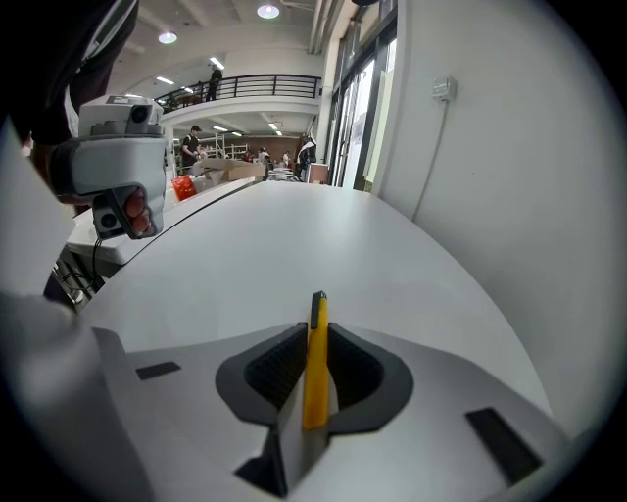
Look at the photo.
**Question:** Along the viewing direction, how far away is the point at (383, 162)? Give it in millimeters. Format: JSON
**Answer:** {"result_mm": 706}

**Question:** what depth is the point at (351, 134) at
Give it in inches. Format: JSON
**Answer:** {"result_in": 79.0}

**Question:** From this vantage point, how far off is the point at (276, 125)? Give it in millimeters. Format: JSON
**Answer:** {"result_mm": 4615}

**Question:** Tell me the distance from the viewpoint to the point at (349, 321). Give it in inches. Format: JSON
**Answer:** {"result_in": 5.3}

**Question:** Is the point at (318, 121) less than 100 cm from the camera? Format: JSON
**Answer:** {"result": false}

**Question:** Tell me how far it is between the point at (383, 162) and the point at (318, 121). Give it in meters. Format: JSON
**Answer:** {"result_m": 4.051}

